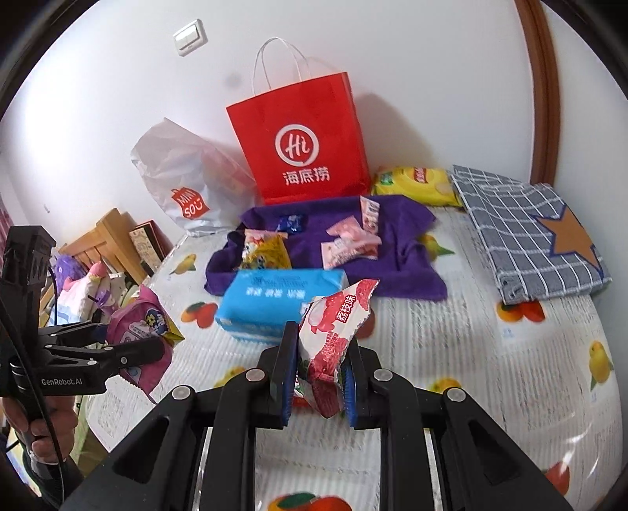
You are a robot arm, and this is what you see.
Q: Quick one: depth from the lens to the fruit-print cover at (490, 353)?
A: Approx. 8.3 inches.
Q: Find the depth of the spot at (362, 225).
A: Approx. 15.6 inches.
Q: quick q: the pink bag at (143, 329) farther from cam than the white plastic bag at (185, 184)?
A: No.
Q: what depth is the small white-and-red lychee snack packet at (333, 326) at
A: Approx. 3.8 inches.
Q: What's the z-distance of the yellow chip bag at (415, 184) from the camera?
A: Approx. 17.0 inches.
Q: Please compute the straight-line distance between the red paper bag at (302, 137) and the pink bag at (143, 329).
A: Approx. 15.3 inches.
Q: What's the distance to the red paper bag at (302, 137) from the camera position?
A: Approx. 15.4 inches.
